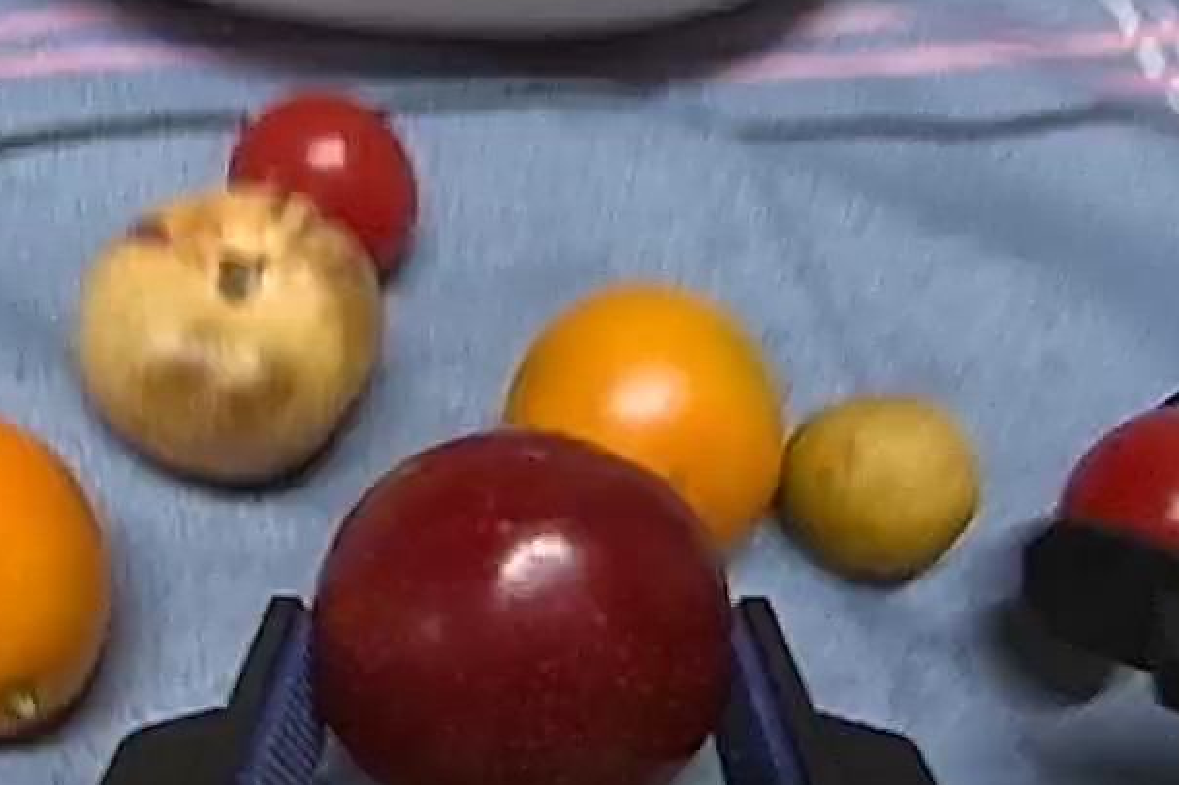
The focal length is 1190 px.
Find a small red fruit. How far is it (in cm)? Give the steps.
Pixel: (324, 175)
Opposite edges: (258, 115), (418, 218)
Size in the image = sqrt((418 - 258)^2 + (218 - 115)^2) = 190 px
True size: about 3.0 cm
Depth = focal length * true size / size in the image = 1190 * 3.0 / 190 = 18.8 cm
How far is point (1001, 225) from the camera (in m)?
0.221
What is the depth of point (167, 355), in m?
0.145
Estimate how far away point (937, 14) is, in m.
0.268
